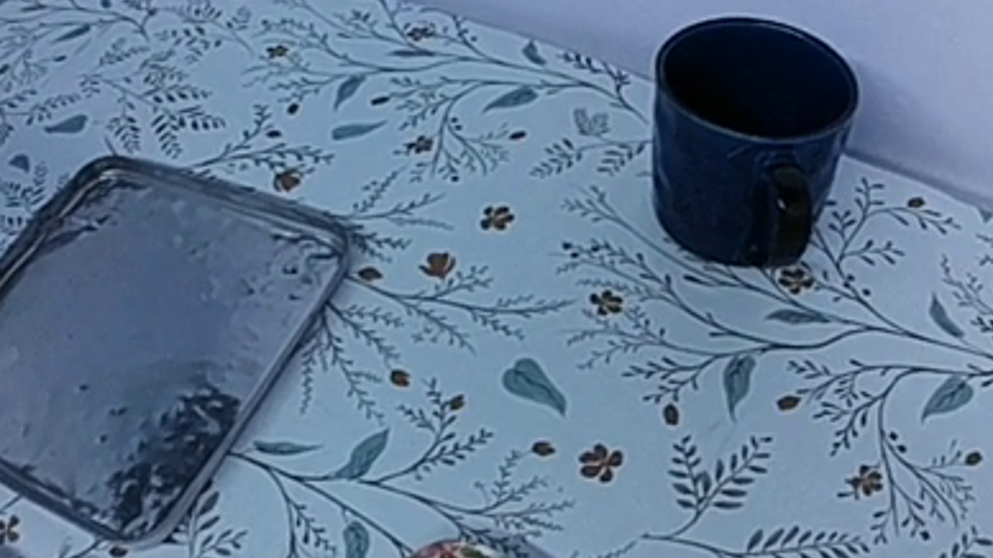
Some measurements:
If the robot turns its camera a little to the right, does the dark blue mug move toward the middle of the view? yes
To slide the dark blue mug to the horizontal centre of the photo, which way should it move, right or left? left
